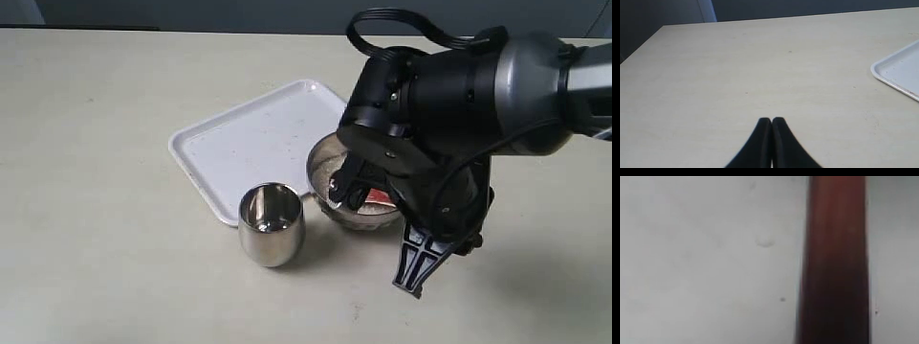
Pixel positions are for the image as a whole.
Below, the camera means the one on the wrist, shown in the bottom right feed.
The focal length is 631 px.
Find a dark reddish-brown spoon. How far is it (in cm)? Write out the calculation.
Position in the image: (832, 274)
Endpoints: (800, 289), (868, 291)
Span in the image = √((868 - 800)² + (291 - 289)²) = 68 px
Real span ≈ 1.2 cm
Distance = focal length · real span / span in the image = 631 · 1.2 / 68 = 11.1 cm
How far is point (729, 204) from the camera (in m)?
0.172
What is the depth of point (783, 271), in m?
0.192
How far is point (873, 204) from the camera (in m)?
0.193
